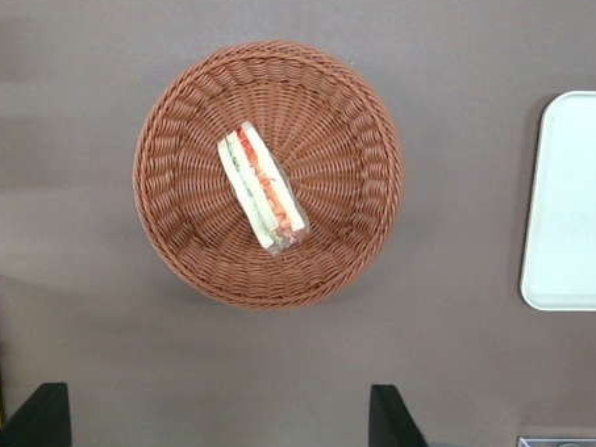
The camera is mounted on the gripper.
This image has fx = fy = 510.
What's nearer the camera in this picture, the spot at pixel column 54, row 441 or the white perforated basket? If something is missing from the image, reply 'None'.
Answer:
None
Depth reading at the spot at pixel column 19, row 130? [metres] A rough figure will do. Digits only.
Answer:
0.58
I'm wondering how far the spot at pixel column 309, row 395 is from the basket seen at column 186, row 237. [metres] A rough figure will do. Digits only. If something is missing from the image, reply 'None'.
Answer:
0.27
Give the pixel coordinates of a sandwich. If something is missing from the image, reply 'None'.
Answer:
column 261, row 186
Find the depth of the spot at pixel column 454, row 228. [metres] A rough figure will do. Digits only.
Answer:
0.64
